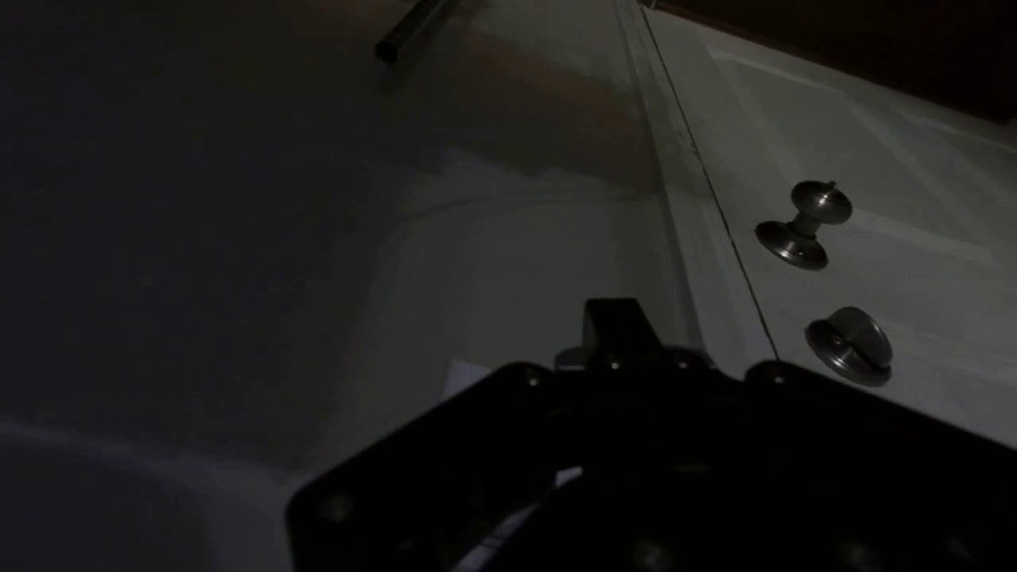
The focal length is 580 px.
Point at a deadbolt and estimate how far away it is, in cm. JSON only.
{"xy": [851, 345], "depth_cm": 44.2}
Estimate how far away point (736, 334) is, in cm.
39.6
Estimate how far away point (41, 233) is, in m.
0.304
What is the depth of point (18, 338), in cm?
25.4
